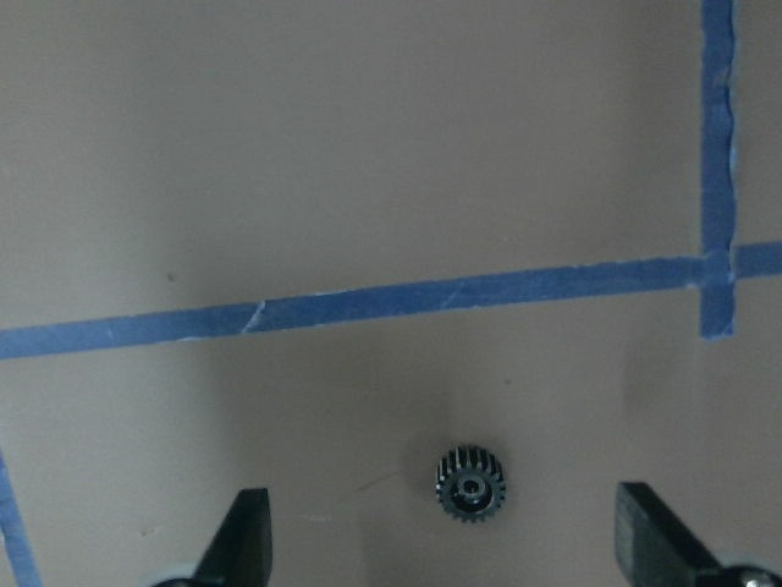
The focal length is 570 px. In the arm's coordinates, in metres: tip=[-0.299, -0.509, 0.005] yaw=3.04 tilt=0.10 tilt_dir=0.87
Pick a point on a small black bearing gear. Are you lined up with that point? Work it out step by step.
Small black bearing gear: pixel (471, 482)
Going straight down, the gripper lands at: (437, 456)
Gap right in the image ~ 0.011 m
Gap up in the image ~ -0.008 m
Image right, in the arm's axes = (cos(yaw), sin(yaw)) = (cos(3.04), sin(3.04)) = (-0.995, 0.101)
Image up, in the arm's axes = (-sin(yaw), cos(yaw)) = (-0.101, -0.995)
Move = gap right * image right + gap up * image up = 0.011 * (-0.995, 0.101) + (-0.008) * (-0.101, -0.995) = (-0.010, 0.009) m
Target = tip + move = (-0.299, -0.509) + (-0.010, 0.009) = (-0.309, -0.500) m
Length of the move = sqrt((-0.010)**2 + 0.009**2) = 0.013 m
Lined up (within 0.02 m)? 0.013 < 0.02, so yes
